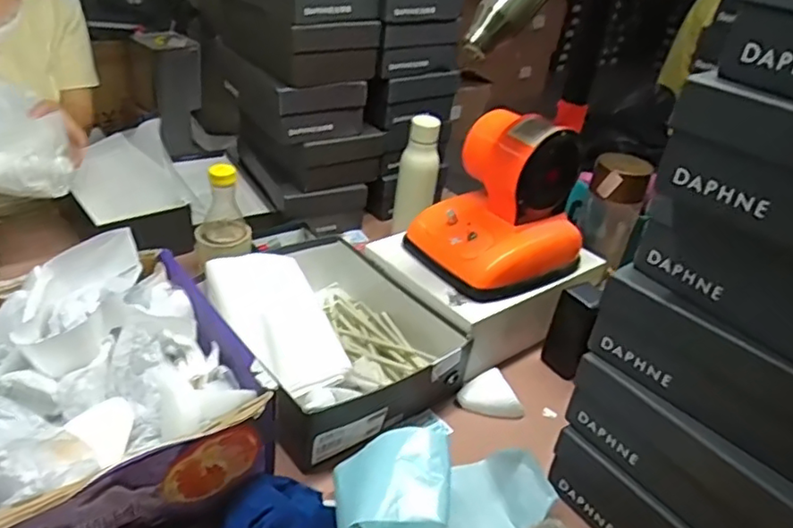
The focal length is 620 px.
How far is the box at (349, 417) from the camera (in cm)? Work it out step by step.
Edge pixels: (236, 257), (335, 462)
Physical span: about 31.0 cm
Span in the image = sqrt((335 - 236)^2 + (462 - 257)^2) = 228 px
Distance from the camera = focal length * physical span / span in the image = 620 * 31.0 / 228 = 84.3 cm
